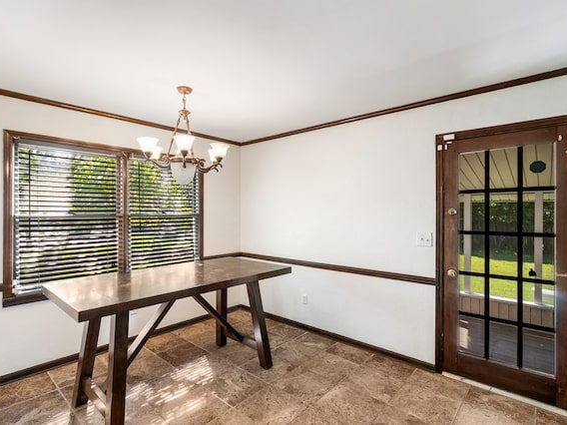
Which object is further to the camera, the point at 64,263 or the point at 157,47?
the point at 64,263

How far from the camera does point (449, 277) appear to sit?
2756 mm

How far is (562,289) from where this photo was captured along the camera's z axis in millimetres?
2314

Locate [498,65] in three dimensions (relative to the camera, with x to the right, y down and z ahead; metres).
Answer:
(1.51, -1.04, 2.21)

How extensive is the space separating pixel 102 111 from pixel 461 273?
3762mm

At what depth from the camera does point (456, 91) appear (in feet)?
8.77

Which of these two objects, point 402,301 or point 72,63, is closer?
point 72,63

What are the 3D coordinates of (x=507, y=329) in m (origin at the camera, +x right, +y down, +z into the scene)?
(1.80, 0.94, 2.53)

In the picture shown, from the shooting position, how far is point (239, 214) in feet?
15.1

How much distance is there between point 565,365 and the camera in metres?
2.29

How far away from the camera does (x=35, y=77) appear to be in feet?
7.52

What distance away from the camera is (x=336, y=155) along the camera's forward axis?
3.48m

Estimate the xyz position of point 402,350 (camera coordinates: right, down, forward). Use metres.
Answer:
(1.15, 1.34, 3.00)

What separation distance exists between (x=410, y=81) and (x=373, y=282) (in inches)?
75.2

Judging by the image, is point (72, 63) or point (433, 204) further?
point (433, 204)

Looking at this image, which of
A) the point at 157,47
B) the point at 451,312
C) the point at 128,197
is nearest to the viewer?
the point at 157,47

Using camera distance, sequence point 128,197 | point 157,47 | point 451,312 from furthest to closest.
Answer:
1. point 128,197
2. point 451,312
3. point 157,47

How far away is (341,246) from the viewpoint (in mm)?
3461

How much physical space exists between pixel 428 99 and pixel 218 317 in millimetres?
2858

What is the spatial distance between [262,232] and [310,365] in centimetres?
194

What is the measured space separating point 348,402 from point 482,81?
2706 mm

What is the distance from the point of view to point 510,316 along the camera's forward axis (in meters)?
2.53

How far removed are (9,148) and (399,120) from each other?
352cm
